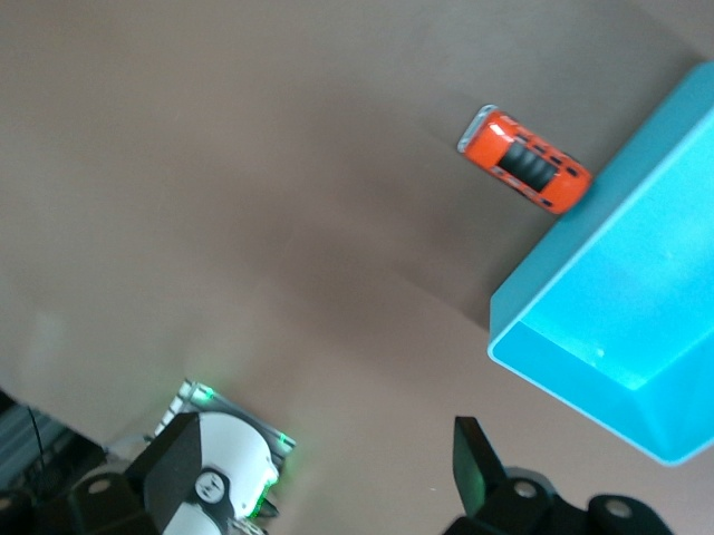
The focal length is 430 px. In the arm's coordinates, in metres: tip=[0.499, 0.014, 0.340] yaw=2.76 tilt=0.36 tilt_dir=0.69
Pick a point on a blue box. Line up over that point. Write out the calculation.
Blue box: at (604, 314)
Spot straight below the gripper: (402, 193)
Gap right in the picture ≈ 0.235 m
Gap up in the picture ≈ -0.133 m
Picture right, in the arm's axes = (cos(yaw), sin(yaw)) = (cos(2.76), sin(2.76)) = (-0.928, 0.372)
Picture up, in the arm's axes = (-sin(yaw), cos(yaw)) = (-0.372, -0.928)
Move = gap right × picture right + gap up × picture up = 0.235 × (-0.928, 0.372) + (-0.133) × (-0.372, -0.928) = (-0.169, 0.211) m
Goal = tip + move = (0.499, 0.014) + (-0.169, 0.211) = (0.330, 0.225) m
Length of the move = √((-0.169)² + 0.211²) = 0.270 m
Lined up before the move (within 0.02 m)? 0.270 ≥ 0.02, so no
